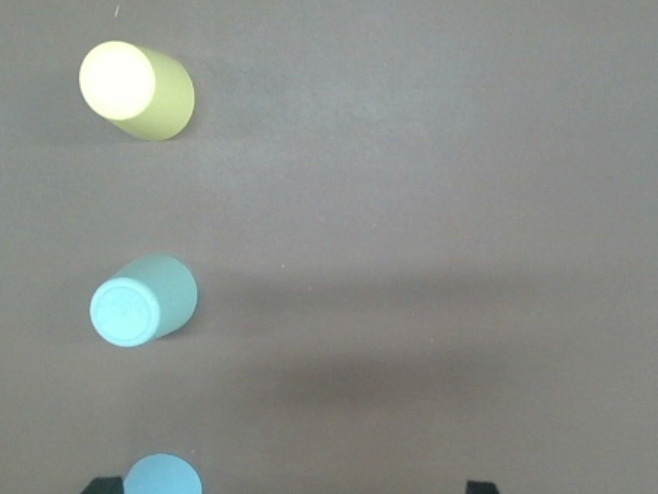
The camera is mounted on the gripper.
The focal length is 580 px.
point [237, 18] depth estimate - 510 mm
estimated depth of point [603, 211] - 520 mm
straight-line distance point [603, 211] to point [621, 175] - 35 mm
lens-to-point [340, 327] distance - 538 mm
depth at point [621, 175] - 516 mm
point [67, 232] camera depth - 534 mm
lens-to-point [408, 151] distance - 519 mm
